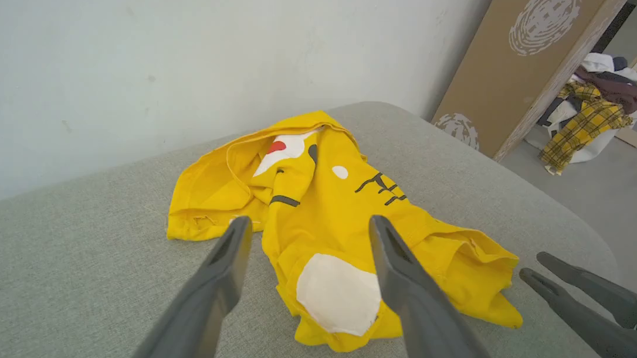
Q1. What's the distance between the spot at (538, 334) and the spot at (224, 135), in inches? No need to be exact.
A1. Around 21 in.

Q2. i need the depth for the spot at (224, 135)
Measure in inches. No need to be exact.
A2. Around 21 in.

Q3. Which of these is closer to the viewer: the spot at (24, 320) or the spot at (538, 334)?
A3. The spot at (24, 320).

